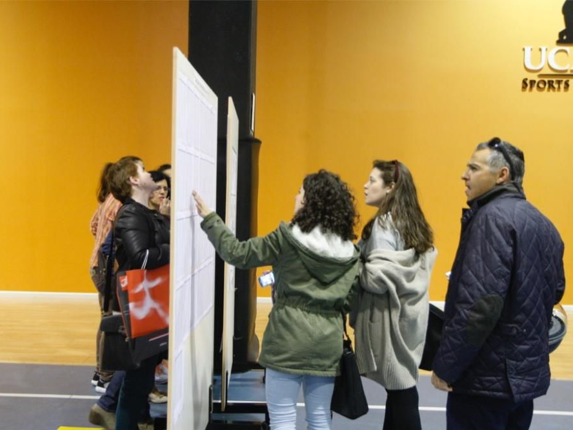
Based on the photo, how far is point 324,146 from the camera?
24.3 feet

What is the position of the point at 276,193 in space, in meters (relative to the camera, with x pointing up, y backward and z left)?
(0.26, -7.46, 0.12)

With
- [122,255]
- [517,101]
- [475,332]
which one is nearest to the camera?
[475,332]

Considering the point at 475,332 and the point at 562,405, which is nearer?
the point at 475,332

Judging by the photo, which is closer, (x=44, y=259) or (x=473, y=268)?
(x=473, y=268)

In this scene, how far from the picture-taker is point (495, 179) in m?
2.20

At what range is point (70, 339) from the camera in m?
5.58

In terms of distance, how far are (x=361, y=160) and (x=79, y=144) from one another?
134 inches

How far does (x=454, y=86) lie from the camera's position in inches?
287

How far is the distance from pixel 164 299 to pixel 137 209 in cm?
44

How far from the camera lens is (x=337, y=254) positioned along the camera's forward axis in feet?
7.90

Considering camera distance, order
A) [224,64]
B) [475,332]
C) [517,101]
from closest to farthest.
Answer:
[475,332] → [224,64] → [517,101]

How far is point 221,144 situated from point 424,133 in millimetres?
4023

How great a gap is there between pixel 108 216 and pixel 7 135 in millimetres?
4182

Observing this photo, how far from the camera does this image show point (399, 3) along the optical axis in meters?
7.30

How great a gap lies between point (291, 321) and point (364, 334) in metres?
0.46

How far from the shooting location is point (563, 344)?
5.93 metres

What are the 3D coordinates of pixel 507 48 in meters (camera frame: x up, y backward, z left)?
(1.94, -7.27, -2.57)

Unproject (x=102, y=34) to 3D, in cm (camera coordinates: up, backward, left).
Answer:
(215, -740, 220)

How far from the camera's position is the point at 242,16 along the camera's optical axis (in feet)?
13.0

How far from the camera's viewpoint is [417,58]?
24.0ft

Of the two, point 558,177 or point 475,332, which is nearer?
point 475,332

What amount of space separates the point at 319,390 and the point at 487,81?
5.75m
